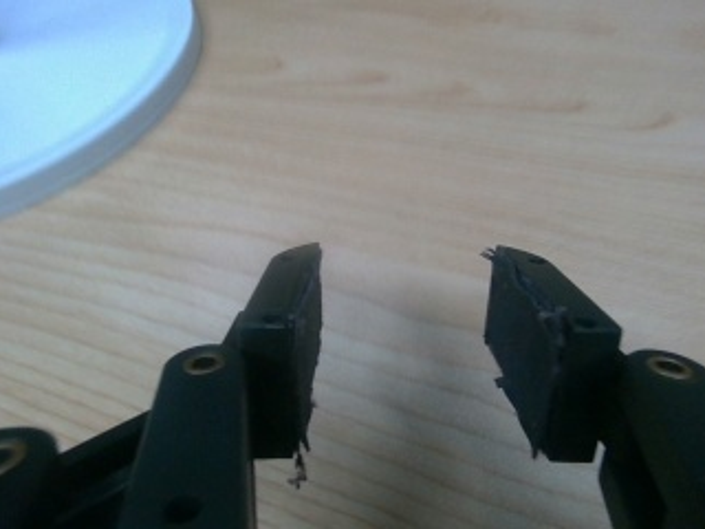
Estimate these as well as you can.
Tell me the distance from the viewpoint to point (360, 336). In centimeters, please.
14.4 cm

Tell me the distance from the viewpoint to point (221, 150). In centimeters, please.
19.2 cm

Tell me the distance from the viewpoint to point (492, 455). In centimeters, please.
12.3 cm

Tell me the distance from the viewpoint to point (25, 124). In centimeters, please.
19.2 cm

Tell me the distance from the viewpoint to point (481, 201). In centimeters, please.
17.0 cm

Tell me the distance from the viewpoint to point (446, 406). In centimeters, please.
13.1 cm

